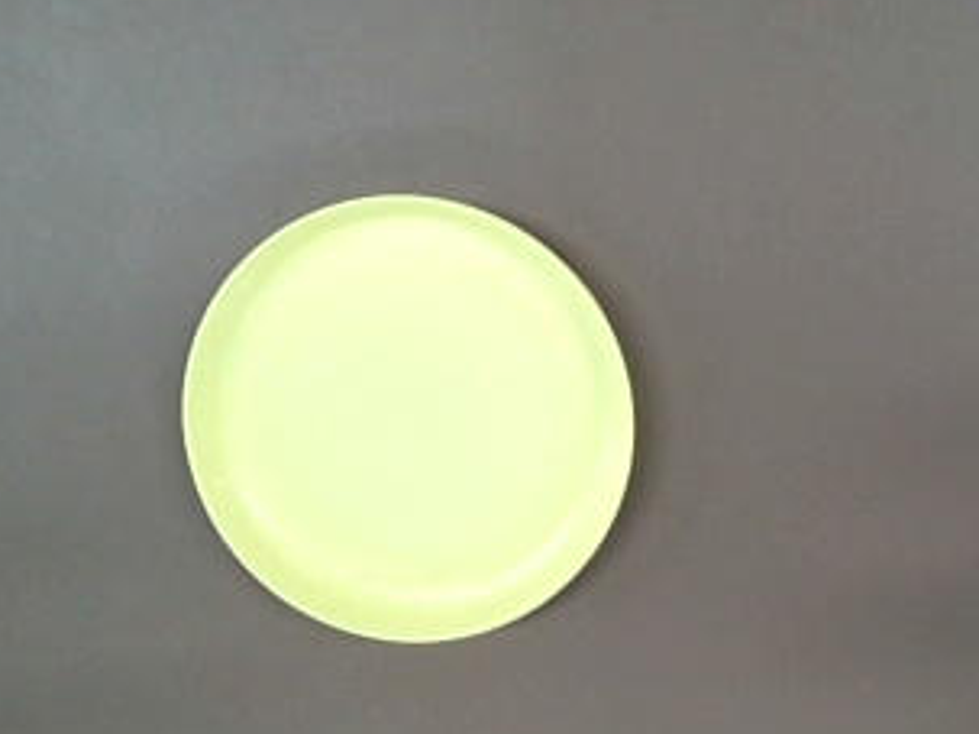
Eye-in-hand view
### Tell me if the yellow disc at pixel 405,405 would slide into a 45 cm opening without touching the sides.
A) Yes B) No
A)

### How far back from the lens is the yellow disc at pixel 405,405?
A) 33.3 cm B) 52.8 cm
B)

